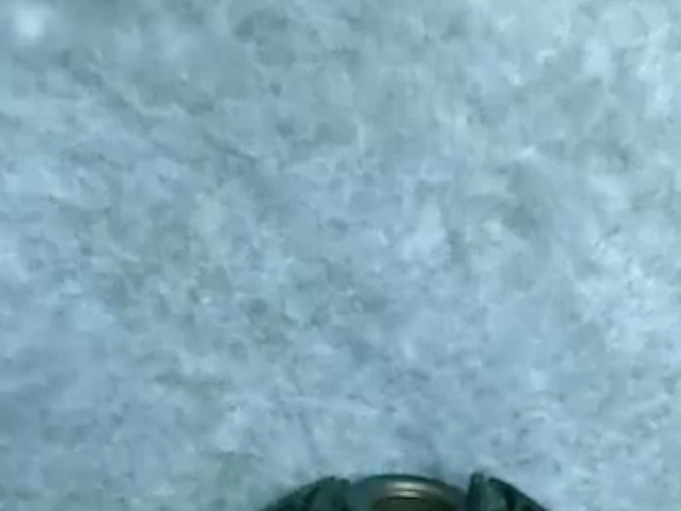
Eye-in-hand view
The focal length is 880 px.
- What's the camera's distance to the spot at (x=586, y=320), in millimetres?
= 112
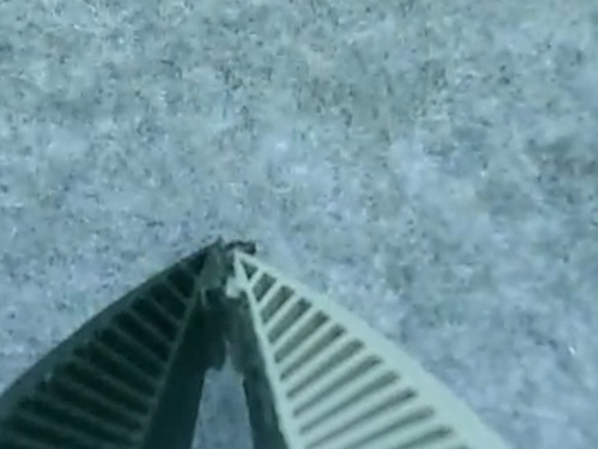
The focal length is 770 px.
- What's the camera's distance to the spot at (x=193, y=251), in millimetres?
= 135
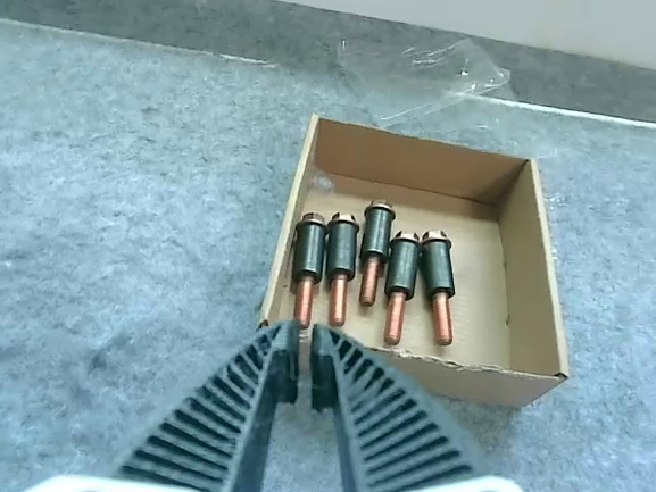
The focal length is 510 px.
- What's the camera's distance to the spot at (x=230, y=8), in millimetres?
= 454
